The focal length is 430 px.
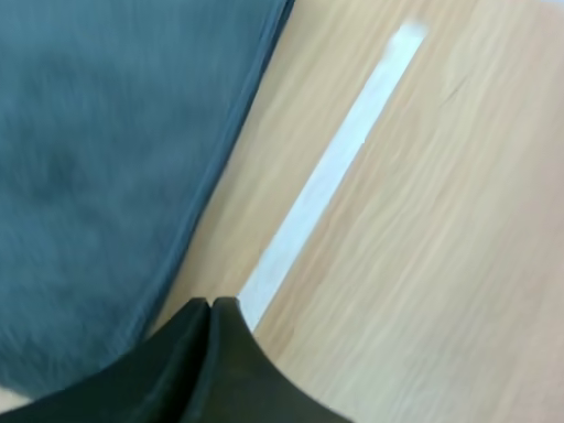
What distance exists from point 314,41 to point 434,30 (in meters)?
0.055

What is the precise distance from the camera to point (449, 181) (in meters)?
0.180

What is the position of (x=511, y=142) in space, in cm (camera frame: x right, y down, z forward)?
(9.9, -3.0, 18.6)

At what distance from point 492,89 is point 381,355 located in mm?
124

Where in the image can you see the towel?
(51, 152)

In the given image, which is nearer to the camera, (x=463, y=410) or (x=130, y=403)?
(x=130, y=403)

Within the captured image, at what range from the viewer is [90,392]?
0.203ft

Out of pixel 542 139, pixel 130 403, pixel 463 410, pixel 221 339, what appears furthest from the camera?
pixel 542 139

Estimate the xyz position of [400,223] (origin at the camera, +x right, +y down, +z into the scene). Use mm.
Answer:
(48, 5, 175)

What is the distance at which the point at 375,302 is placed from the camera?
0.169 meters

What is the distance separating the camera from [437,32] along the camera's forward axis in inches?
7.53

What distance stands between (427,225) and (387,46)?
80 millimetres

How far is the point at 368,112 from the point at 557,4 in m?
0.108

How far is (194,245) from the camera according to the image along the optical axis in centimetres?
16.3

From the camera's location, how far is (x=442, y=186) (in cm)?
18.0

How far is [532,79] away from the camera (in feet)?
0.630

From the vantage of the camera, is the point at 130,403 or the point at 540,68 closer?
the point at 130,403

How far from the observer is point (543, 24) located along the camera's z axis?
19.7 centimetres
